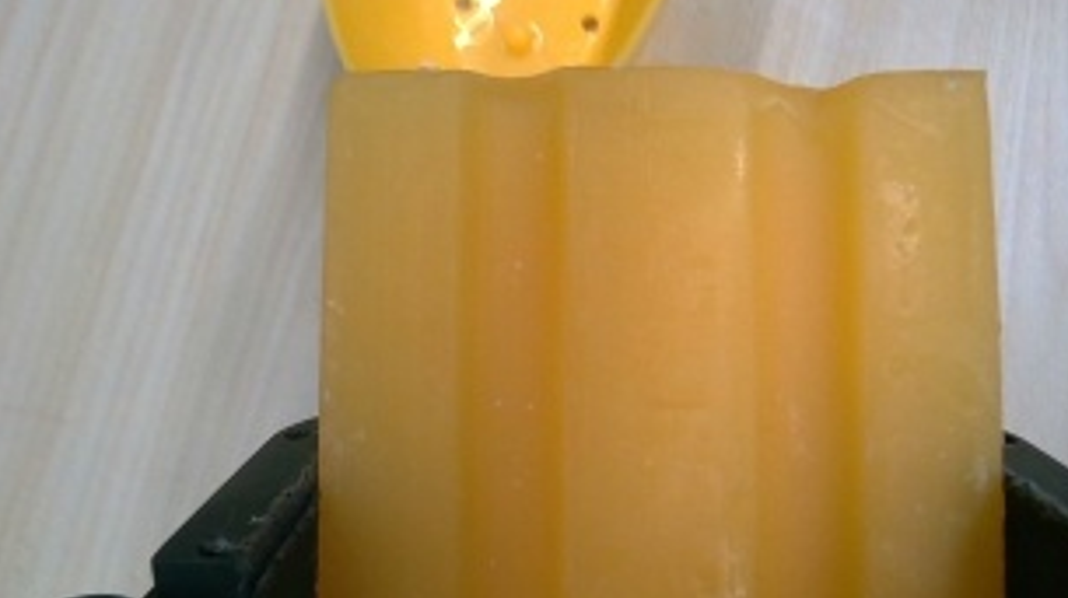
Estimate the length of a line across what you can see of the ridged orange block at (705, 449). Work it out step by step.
Actual size ≈ 6.6 cm
Edges: (323, 449), (999, 449)
Apparent size = 999 - 323 = 676 px
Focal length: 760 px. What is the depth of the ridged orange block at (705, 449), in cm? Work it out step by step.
Depth = focal length · actual size / apparent size = 760 · 6.6 / 676 = 7.4 cm
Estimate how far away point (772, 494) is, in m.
0.073
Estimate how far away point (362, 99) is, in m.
0.075
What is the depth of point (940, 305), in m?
0.073
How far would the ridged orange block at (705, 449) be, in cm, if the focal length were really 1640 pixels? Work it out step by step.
Depth = focal length · actual size / apparent size = 1640 · 6.6 / 676 = 16.0 cm
